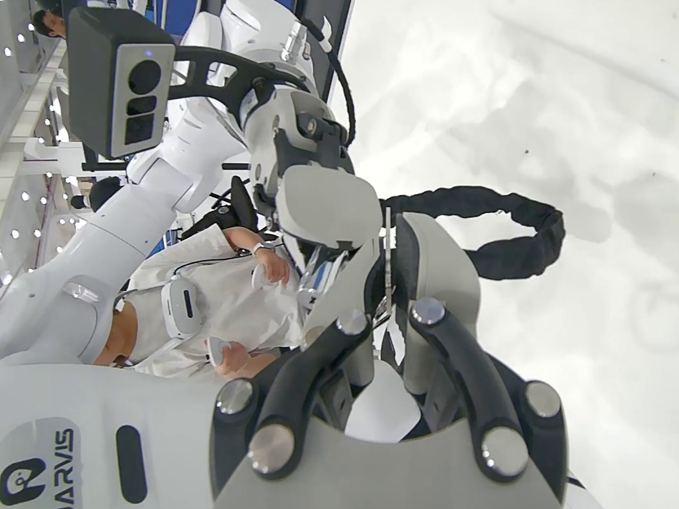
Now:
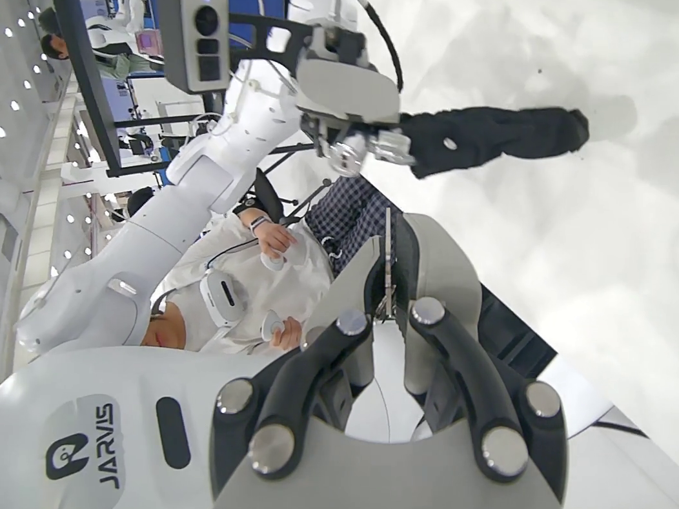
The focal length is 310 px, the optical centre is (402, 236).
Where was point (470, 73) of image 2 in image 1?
[465, 139]
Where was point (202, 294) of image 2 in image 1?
[162, 300]
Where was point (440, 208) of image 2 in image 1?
hidden
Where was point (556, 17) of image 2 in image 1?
[548, 109]
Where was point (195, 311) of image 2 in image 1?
[151, 317]
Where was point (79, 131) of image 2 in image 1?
[51, 108]
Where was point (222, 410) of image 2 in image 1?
on the gripper
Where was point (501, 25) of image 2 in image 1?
[498, 104]
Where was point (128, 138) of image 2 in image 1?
hidden
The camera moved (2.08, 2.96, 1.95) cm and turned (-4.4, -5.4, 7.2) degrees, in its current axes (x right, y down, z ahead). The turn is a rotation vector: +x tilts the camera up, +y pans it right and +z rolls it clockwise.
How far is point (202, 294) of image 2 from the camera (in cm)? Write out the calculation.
Match in image 1: (162, 300)
Lens distortion: too large to triangulate
Depth ≈ 77.5 cm
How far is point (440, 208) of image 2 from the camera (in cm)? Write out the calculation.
Match in image 1: hidden, so can't triangulate
Depth ≈ 51.2 cm
